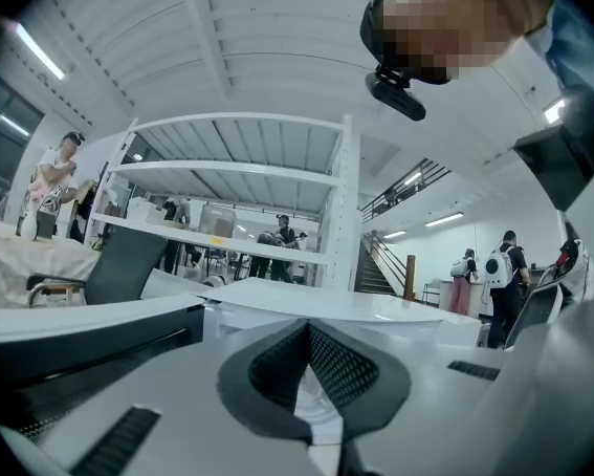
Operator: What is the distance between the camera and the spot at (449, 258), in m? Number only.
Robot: 2.99
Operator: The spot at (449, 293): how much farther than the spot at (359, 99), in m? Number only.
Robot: 1.12
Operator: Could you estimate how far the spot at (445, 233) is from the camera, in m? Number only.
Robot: 3.23
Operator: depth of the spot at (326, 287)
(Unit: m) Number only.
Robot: 0.70
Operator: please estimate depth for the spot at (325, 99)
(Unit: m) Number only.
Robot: 1.49
